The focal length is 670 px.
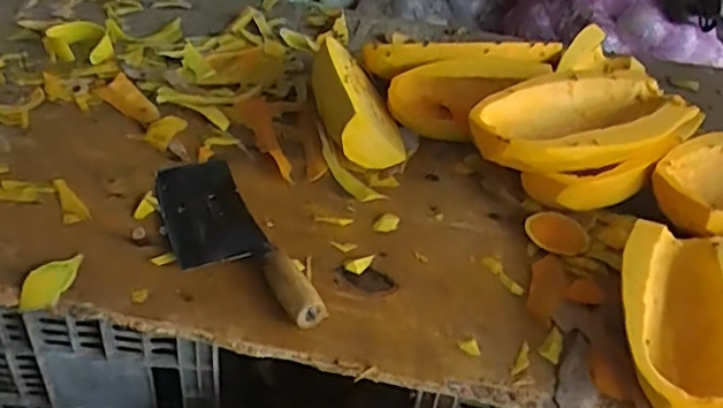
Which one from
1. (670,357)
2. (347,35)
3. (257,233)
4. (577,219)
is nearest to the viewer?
(670,357)

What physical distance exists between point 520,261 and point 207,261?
29.4 cm

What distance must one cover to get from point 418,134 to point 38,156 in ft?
1.349

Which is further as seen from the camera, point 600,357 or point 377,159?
point 377,159

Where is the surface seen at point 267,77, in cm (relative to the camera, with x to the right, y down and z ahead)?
(-11.5, -15.4, 81.7)

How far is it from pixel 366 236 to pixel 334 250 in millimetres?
39

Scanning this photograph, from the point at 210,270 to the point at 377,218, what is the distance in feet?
0.580

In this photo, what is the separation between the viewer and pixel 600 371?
54.5 centimetres

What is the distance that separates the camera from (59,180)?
0.652m

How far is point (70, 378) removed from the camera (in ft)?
2.176

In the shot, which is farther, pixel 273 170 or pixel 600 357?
pixel 273 170

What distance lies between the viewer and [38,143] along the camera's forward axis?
68.4 centimetres

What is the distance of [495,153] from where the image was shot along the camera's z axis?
2.032 ft

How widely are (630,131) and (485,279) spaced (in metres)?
0.199

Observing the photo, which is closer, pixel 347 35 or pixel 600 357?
pixel 600 357

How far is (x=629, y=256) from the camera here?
0.584m

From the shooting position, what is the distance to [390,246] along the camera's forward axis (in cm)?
64.2

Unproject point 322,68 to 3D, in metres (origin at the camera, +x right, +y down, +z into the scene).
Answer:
(-0.042, -0.148, 0.731)

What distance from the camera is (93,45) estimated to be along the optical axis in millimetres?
770

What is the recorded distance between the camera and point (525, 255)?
25.54 inches

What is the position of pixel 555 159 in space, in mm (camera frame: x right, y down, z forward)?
(176, -40, 606)

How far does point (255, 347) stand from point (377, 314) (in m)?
0.109

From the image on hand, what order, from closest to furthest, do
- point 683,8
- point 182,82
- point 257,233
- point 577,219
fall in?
point 257,233 < point 577,219 < point 182,82 < point 683,8
